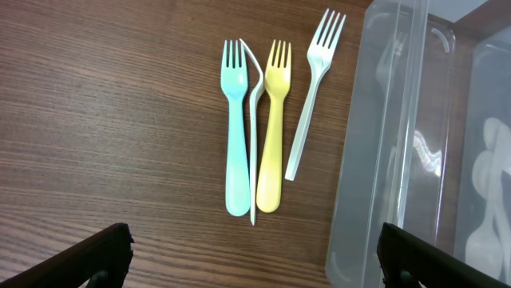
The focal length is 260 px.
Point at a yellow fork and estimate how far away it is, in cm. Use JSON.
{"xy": [277, 75], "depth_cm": 24.9}
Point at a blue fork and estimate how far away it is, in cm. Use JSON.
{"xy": [235, 75], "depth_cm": 24.0}
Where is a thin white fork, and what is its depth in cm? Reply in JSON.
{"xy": [322, 48], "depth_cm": 26.0}
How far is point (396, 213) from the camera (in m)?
0.253
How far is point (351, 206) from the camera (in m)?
0.250
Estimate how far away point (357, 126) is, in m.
0.261
